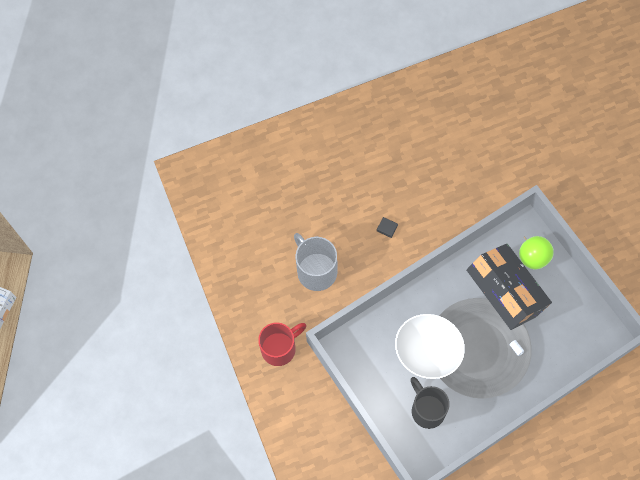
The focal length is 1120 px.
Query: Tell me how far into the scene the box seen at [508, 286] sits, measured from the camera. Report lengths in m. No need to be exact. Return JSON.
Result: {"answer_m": 2.3}
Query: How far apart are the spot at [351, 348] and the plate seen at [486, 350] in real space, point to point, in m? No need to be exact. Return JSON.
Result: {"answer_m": 0.3}
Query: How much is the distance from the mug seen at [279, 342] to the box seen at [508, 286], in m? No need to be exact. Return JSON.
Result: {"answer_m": 0.5}
